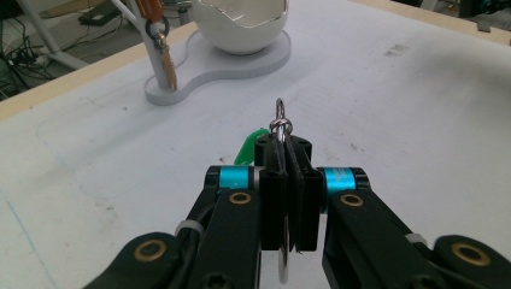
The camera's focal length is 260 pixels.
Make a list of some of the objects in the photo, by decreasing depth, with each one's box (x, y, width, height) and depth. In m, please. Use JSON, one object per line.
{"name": "gray stand", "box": [145, 31, 147, 75], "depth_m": 0.377}
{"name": "white bowl", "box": [192, 0, 96, 54], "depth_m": 0.333}

